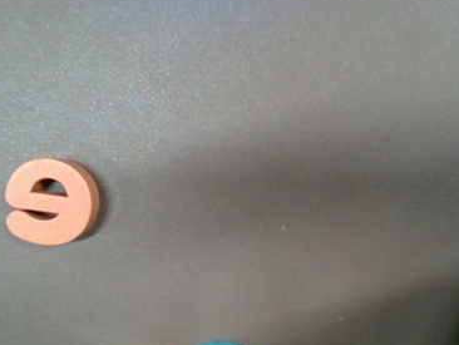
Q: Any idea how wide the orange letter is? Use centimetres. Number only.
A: 2.7
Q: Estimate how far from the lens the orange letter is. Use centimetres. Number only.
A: 14.1
